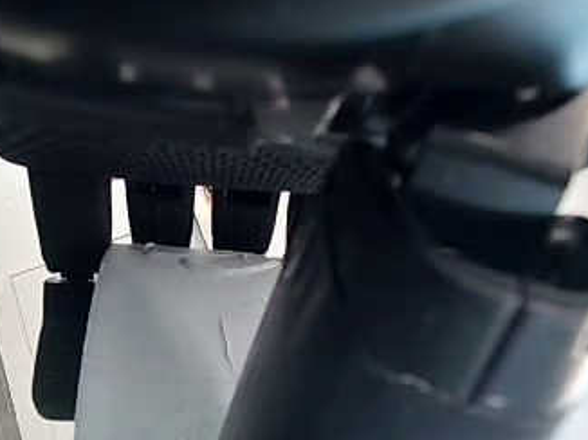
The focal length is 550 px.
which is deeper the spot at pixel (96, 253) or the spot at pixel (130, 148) spot at pixel (96, 253)
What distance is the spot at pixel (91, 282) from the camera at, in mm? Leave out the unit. 126
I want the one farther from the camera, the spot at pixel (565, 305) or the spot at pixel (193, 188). spot at pixel (193, 188)
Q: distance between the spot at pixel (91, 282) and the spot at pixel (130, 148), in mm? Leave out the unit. 64
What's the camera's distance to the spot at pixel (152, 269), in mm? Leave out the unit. 106
